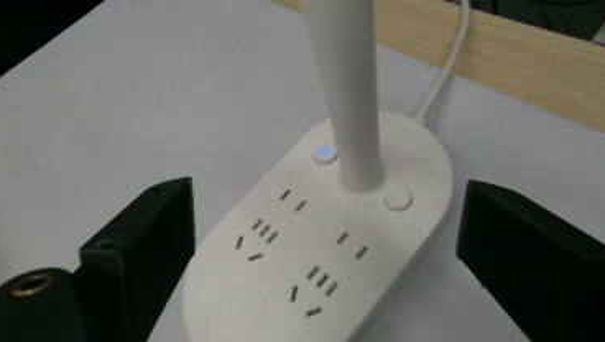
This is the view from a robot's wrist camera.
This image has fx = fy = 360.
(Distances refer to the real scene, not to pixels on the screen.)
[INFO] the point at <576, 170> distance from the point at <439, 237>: 91 mm
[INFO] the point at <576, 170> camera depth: 217 mm
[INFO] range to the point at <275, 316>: 180 mm
